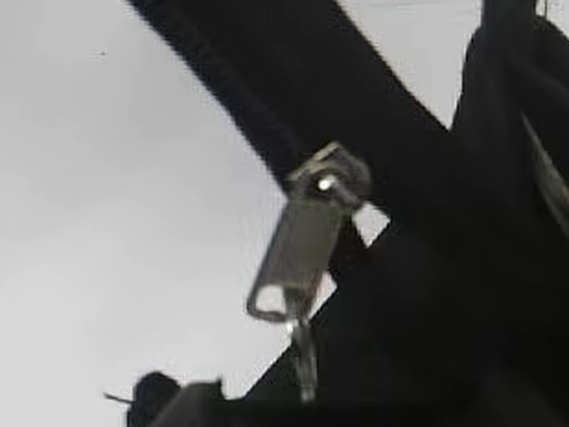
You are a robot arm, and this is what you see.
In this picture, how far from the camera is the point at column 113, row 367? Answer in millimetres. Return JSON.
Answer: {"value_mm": 345}
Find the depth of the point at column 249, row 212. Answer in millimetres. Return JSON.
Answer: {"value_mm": 349}
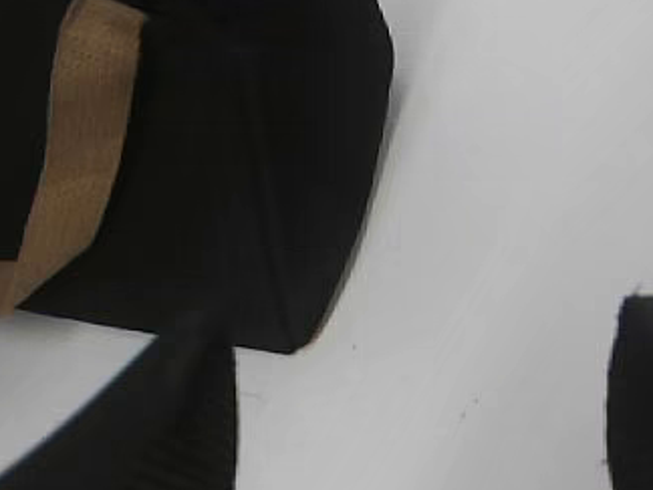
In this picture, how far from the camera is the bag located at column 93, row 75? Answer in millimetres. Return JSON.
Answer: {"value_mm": 319}
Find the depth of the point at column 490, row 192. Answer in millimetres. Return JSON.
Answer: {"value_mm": 466}
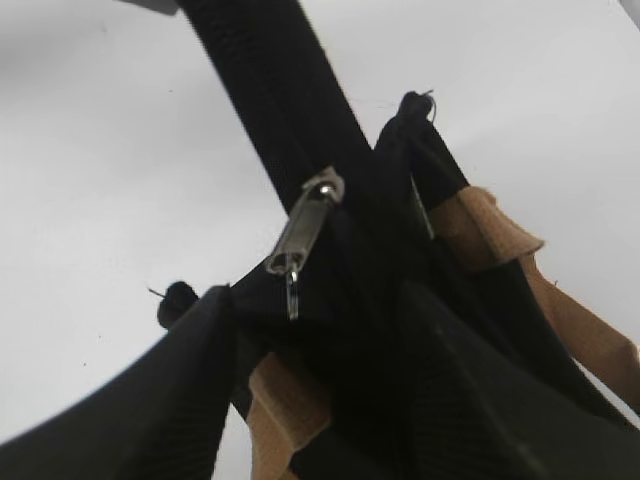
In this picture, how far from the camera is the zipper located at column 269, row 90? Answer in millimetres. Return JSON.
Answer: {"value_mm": 99}
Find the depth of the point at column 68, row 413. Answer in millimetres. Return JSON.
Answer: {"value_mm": 70}
